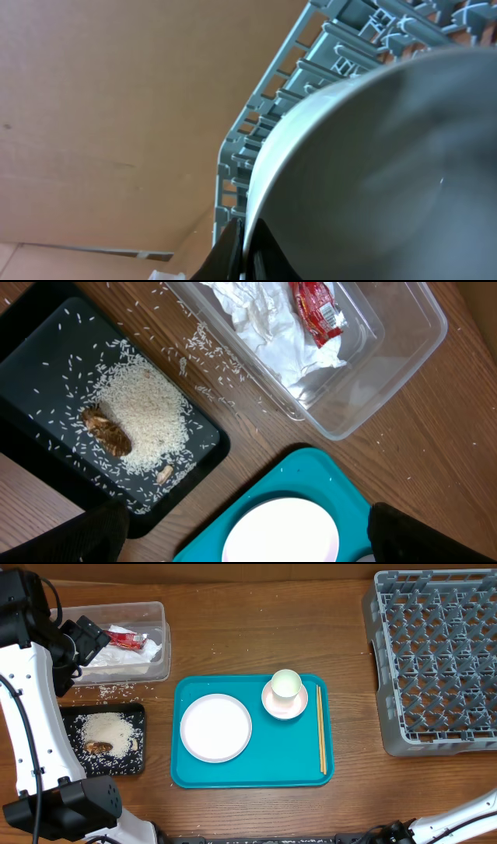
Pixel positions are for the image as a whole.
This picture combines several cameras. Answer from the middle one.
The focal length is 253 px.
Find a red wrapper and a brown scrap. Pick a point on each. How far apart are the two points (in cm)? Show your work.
Red wrapper: pixel (318, 310), depth ≈ 32.1 cm
Brown scrap: pixel (108, 430), depth ≈ 30.4 cm
Offset in the image plane ≈ 29.9 cm
Depth offset = 32.1 - 30.4 = 1.7 cm
Distance = √(offset in the image plane² + depth offset²) = √(29.9² + 1.7²) = 29.9 cm
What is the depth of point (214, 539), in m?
0.379
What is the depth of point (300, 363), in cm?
32.9
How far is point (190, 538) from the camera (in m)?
0.372
